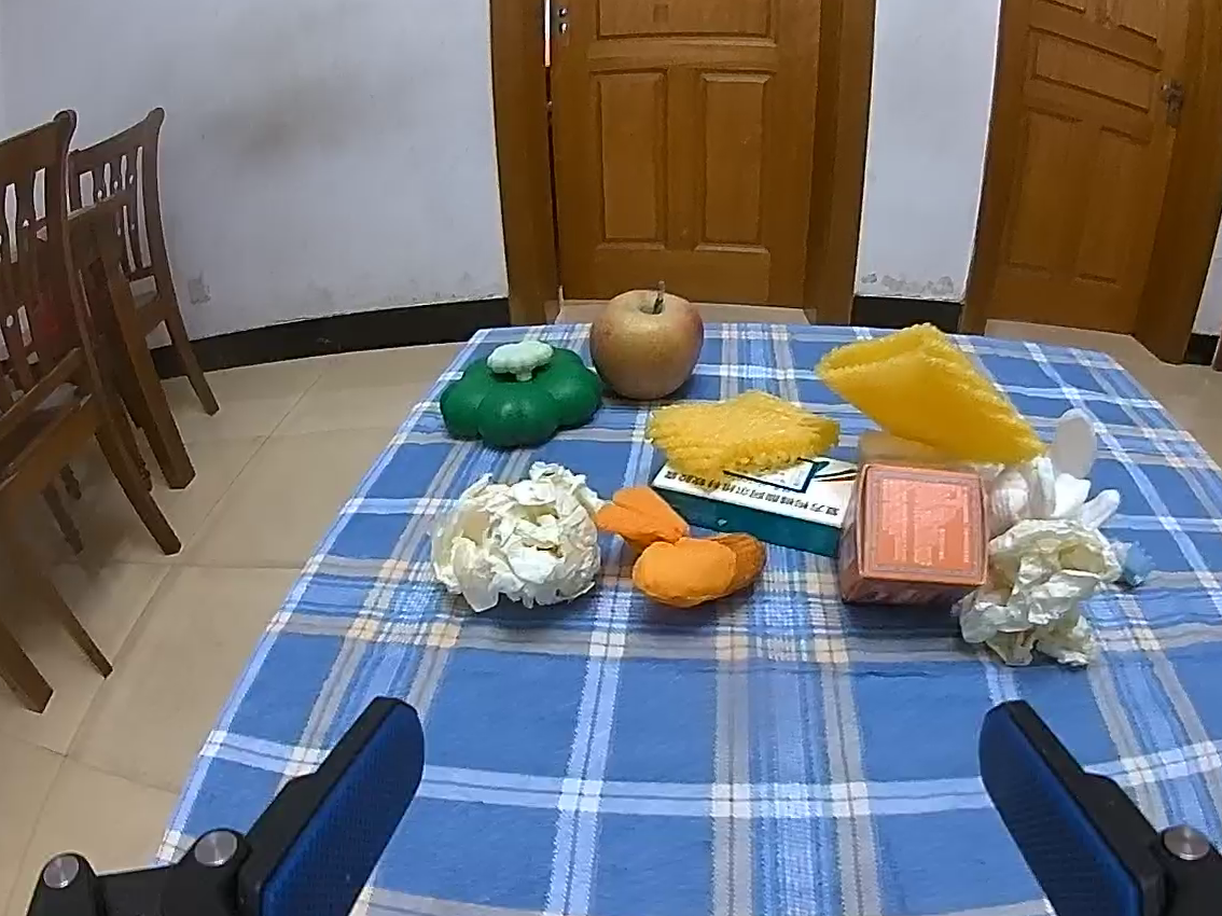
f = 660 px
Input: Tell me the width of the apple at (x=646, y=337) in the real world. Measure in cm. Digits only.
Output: 6.4
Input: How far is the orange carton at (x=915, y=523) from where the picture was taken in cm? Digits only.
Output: 23.3
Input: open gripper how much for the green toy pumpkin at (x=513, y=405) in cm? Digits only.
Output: 9.0
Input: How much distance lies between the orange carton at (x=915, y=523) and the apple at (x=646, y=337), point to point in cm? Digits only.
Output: 20.5
